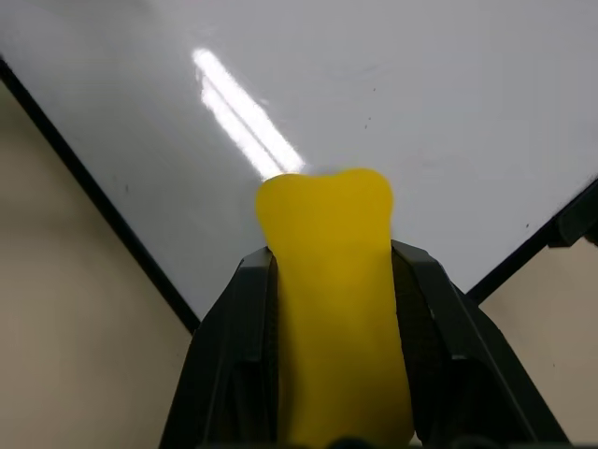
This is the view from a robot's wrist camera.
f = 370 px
Point 212,71 vs point 334,187: is the first one nearer the camera? Format: JSON

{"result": false}

How far would I have to move to get from point 212,71 to point 249,257 in a straight line in cm? Format: JSON

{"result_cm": 7.1}

If you measured from the camera, how much farther would point 234,49 be than point 249,257 in cm? Format: JSON

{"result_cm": 3.5}

What's the distance to point 28,103 from the camera position in cm? Format: JSON

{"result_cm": 12.0}

